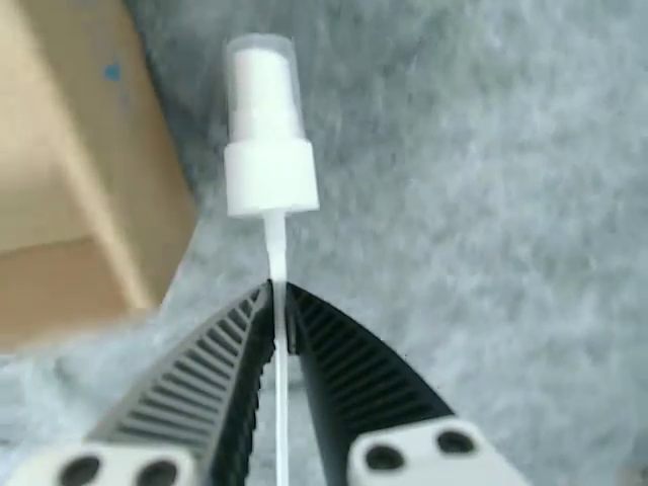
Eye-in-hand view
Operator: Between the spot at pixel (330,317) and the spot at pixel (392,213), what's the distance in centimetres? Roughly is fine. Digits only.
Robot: 6
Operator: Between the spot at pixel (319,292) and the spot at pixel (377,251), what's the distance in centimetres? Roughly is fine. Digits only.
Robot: 3
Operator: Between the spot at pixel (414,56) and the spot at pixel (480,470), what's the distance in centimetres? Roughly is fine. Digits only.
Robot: 11
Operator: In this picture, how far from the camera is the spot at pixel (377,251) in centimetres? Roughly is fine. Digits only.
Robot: 16
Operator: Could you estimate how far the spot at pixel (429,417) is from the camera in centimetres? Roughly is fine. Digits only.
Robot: 8
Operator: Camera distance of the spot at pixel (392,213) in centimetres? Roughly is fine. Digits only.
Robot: 16
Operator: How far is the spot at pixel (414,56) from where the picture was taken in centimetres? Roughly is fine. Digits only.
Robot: 14
